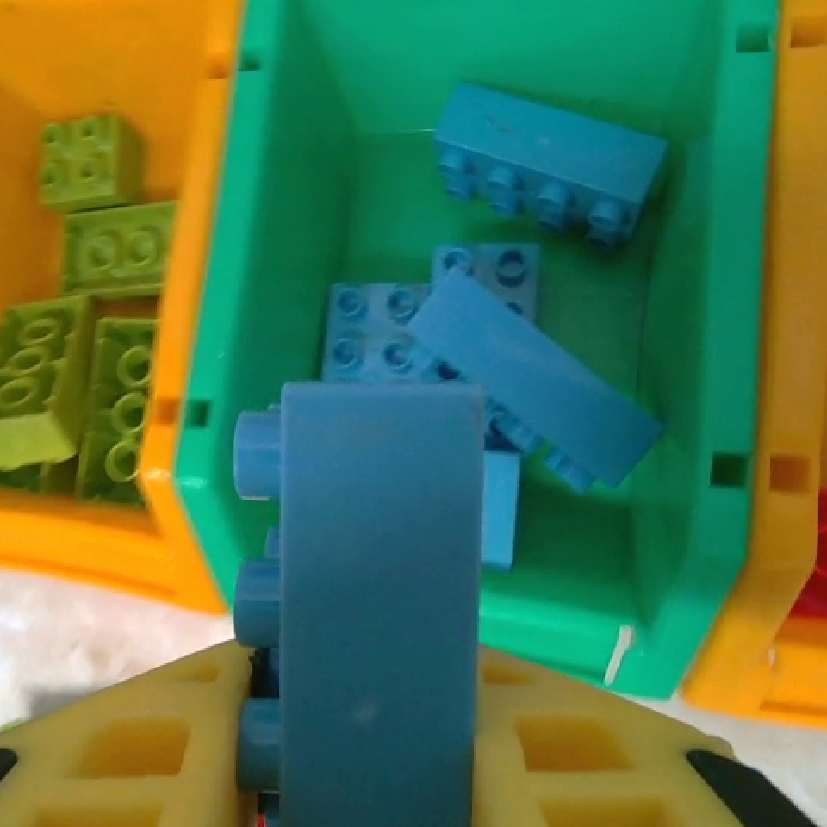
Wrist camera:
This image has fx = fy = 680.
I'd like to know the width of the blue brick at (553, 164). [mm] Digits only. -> 31
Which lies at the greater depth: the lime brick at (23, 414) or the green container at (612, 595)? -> lime brick
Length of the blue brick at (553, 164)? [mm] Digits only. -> 62
